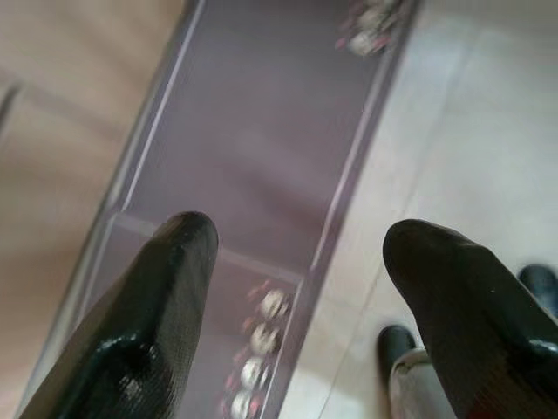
Tell me the distance from the viewpoint to the point at (242, 363). Use centimetres. Roughly is fine. Return JSON.
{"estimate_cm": 66}
Tell me the distance from the viewpoint to the point at (251, 260). Use centimetres. Roughly is fine. Return JSON.
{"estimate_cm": 67}
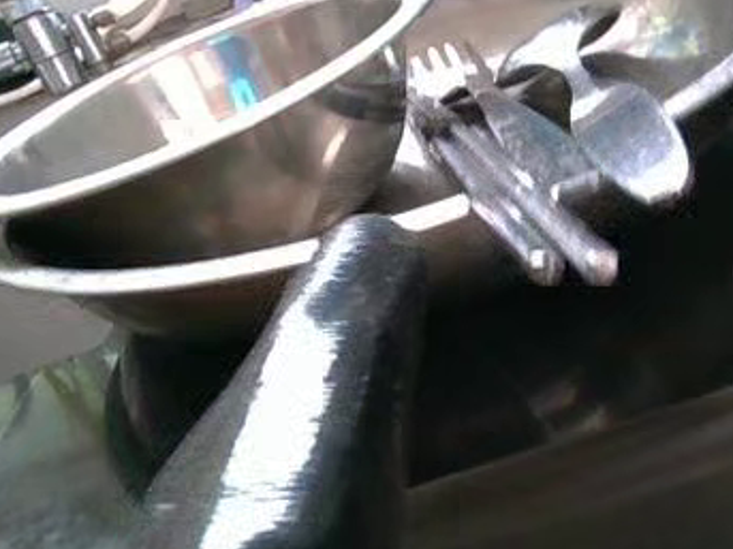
Tell me the distance from the viewpoint to the point at (244, 157). Use centimetres. Roughly is fine. Return JSON.
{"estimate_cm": 17}
Tell me the distance from the viewpoint to the point at (3, 270). Use centimetres. Roughly is fine. Return JSON.
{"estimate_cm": 17}
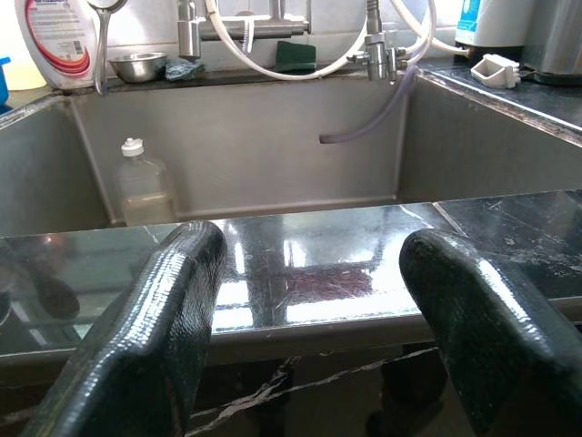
Tell me the distance from the viewpoint to the point at (216, 251). Use centimetres. Roughly is fine. Return JSON.
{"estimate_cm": 10}
Tell me the distance from the viewpoint to the point at (44, 173). Use centimetres. Roughly is fine. Return JSON.
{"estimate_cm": 46}
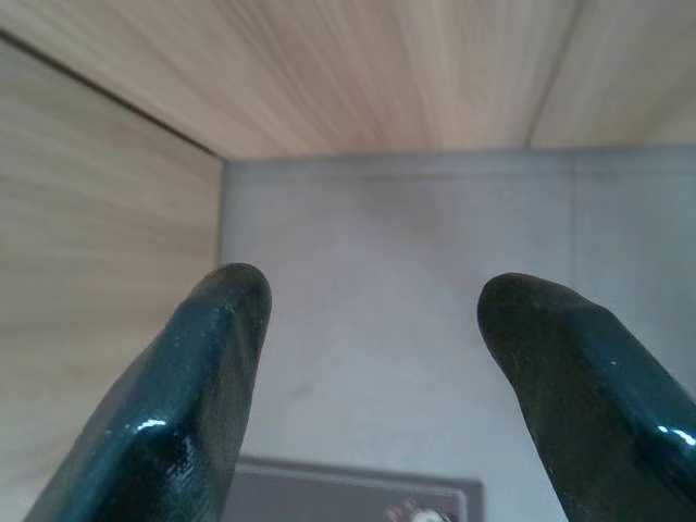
Tell me the distance from the viewpoint to the point at (62, 365). Use centimetres. Roughly is fine. Return JSON.
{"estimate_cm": 46}
Tell me the distance from the viewpoint to the point at (578, 222). Use centimetres. Roughly is fine. Return JSON.
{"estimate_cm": 63}
